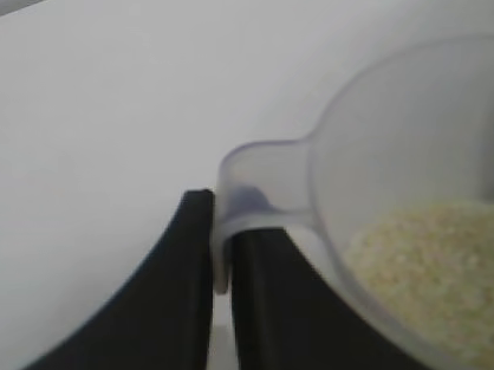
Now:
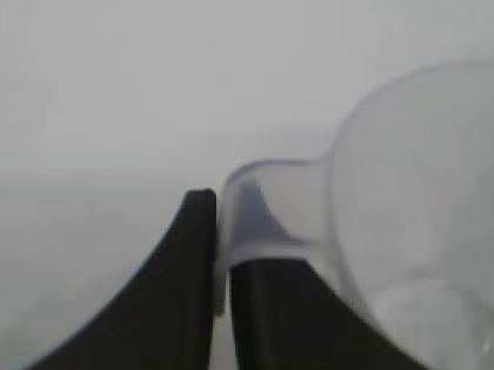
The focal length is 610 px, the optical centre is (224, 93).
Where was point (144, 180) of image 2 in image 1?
[7, 340]
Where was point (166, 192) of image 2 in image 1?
[31, 344]
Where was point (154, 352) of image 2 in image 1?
on the gripper
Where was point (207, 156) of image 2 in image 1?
[68, 286]
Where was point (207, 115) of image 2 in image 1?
[63, 239]
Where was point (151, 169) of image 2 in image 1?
[13, 324]
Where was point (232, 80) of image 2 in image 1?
[83, 190]
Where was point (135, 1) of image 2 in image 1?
out of view
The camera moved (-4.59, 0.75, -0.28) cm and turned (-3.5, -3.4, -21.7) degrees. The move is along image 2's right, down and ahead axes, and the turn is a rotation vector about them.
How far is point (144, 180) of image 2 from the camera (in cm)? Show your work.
In image 1: (7, 340)
Lens distortion: small
Corrected for the turn = (7, 340) rotated by (3.5, 3.4, 21.7) degrees = (-16, 207)
Shift in x = -16 − 144 = -160 px
Pixels from centre = -16 − 224 = -240 px
Depth = (focal length × move right − pixels from centre × move ahead) ÷ shift = (610 × (-4.59) − (-240) × (-0.28)) ÷ (-160) = (-2799.9 − 67.2) ÷ (-160) = -2867.1 ÷ (-160) = 17.9 cm
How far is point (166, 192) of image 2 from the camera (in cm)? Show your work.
In image 1: (31, 344)
Lens distortion: small
Corrected for the turn = (31, 344) rotated by (3.5, 3.4, 21.7) degrees = (4, 219)
Shift in x = 4 − 166 = -162 px
Pixels from centre = 4 − 224 = -220 px
Depth = (focal length × move right − pixels from centre × move ahead) ÷ shift = (610 × (-4.59) − (-220) × (-0.28)) ÷ (-162) = (-2799.9 − 61.6) ÷ (-162) = -2861.5 ÷ (-162) = 17.7 cm
